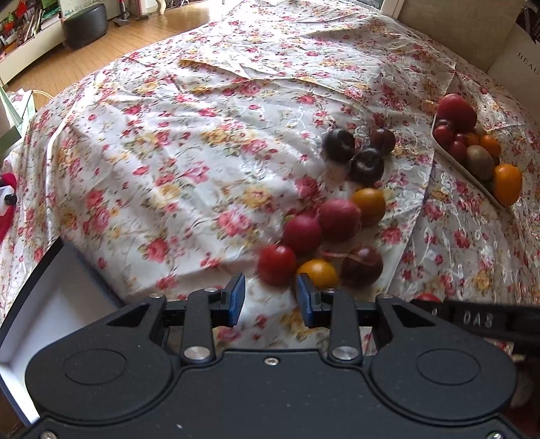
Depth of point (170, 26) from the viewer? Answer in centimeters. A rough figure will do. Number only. 134
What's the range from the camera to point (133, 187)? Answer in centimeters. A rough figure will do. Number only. 23
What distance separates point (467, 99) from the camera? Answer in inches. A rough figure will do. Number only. 16
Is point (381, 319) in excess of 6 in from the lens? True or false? false
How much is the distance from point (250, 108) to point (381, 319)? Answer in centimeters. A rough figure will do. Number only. 29
